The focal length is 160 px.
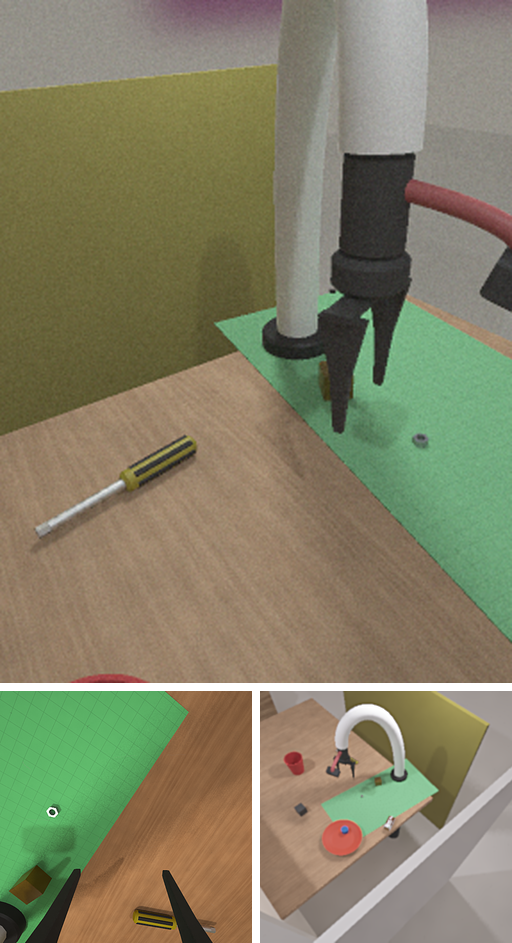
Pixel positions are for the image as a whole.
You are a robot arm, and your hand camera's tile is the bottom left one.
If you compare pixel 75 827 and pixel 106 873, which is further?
pixel 106 873

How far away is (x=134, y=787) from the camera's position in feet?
0.662

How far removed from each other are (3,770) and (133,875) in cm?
22.7

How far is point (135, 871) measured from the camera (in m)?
0.248

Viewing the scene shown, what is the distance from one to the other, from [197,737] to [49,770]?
0.601ft

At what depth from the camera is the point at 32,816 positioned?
20.9 cm

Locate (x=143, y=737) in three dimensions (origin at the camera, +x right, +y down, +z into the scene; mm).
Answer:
(20, -93, 183)

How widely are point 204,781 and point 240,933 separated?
321mm

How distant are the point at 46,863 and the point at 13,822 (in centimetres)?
7.4

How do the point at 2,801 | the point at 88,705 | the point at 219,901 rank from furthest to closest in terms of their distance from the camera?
the point at 219,901 > the point at 2,801 > the point at 88,705

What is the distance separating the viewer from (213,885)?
26.5cm

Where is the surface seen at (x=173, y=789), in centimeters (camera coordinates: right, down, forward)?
(6.2, -3.7, 20.7)

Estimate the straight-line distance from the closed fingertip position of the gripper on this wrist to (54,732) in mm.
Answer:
169

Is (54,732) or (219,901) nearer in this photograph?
(54,732)

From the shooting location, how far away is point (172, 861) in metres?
0.245

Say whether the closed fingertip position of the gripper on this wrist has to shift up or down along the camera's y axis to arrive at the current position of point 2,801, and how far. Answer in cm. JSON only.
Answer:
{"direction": "up", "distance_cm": 6.8}

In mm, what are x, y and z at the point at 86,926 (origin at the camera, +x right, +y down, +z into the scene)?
(-71, 199, 284)

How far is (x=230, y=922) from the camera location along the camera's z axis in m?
0.297

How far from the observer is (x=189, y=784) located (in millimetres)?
206

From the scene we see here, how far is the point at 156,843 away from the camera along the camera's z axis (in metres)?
0.233

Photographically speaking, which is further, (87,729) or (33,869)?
(33,869)

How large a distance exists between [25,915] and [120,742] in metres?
0.316

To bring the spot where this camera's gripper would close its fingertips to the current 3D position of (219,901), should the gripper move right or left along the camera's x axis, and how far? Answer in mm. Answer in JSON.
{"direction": "right", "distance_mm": 171}

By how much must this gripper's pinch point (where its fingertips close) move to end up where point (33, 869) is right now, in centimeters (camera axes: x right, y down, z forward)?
(-12.9, 2.7, 9.0)

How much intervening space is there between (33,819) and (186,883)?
0.254 m

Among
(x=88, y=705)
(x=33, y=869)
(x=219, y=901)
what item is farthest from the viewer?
(x=219, y=901)

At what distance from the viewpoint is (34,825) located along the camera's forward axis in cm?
21.3
